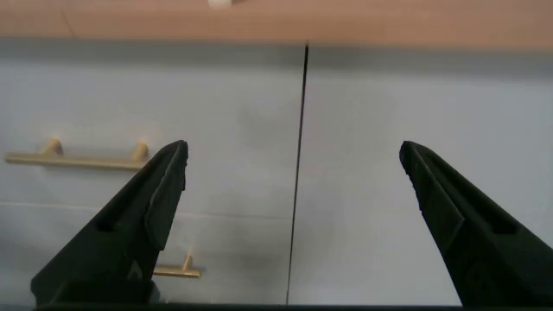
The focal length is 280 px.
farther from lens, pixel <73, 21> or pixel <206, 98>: pixel <206, 98>
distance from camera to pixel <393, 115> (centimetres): 23.9
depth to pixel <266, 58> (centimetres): 20.3
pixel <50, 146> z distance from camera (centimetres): 27.6
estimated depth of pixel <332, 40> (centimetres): 18.5
